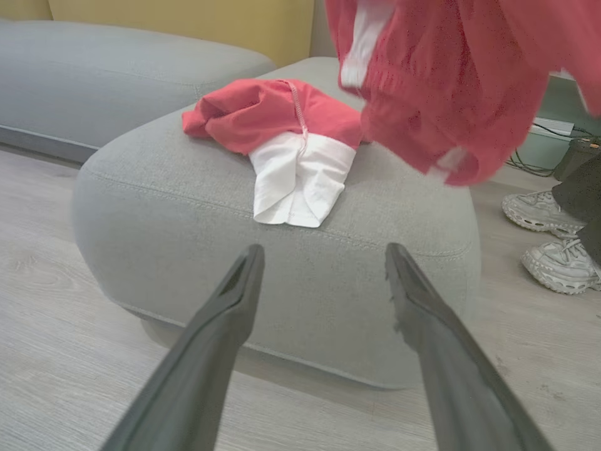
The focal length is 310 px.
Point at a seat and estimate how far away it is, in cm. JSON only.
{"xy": [184, 207], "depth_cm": 38.9}
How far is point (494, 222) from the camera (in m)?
1.09
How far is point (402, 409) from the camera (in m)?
0.54
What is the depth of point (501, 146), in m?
0.21
